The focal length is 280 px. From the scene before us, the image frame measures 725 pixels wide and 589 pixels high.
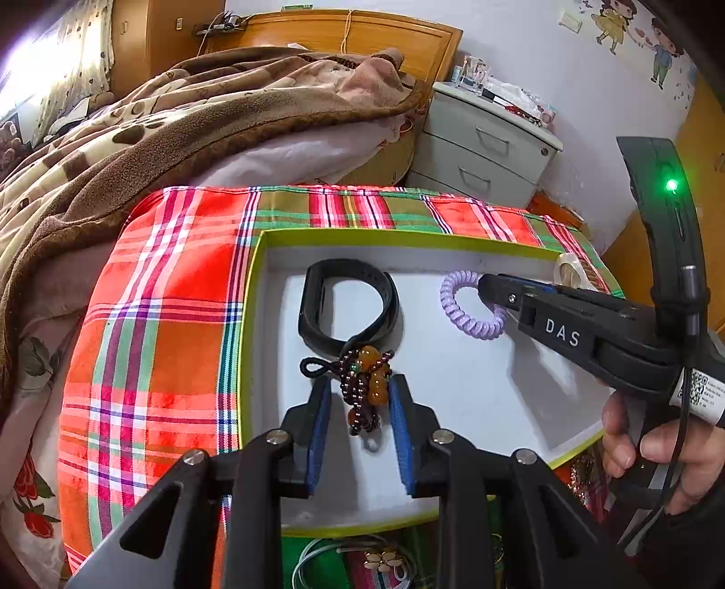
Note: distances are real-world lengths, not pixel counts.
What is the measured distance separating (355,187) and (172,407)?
0.752 feet

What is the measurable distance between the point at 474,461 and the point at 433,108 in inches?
32.88

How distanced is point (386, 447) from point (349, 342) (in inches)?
2.11

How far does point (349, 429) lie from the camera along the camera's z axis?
0.365ft

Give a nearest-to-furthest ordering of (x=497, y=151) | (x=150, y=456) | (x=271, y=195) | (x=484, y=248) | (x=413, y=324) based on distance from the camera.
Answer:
1. (x=150, y=456)
2. (x=413, y=324)
3. (x=484, y=248)
4. (x=271, y=195)
5. (x=497, y=151)

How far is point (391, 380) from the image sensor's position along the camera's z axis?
0.383 ft

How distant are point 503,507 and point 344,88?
85.4 cm

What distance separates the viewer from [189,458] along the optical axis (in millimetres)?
64

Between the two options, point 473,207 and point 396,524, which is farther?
point 473,207

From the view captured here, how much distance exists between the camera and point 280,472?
0.222ft

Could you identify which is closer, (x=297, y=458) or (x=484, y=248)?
(x=297, y=458)

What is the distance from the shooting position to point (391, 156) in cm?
66.0

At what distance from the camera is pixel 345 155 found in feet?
1.452

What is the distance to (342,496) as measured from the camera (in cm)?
10.4

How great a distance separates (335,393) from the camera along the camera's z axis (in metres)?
0.132

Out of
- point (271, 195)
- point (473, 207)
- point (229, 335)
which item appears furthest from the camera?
point (473, 207)

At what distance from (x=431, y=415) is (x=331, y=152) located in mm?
445

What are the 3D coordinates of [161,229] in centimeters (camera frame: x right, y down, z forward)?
(-15.6, -6.5, 17.4)

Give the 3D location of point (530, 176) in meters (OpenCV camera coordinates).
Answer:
(0.497, -0.389, 0.623)

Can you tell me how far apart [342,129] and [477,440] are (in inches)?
19.25

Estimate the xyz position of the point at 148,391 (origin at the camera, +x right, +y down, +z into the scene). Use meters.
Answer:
(-0.109, 0.042, 0.111)

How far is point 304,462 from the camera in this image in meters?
0.072
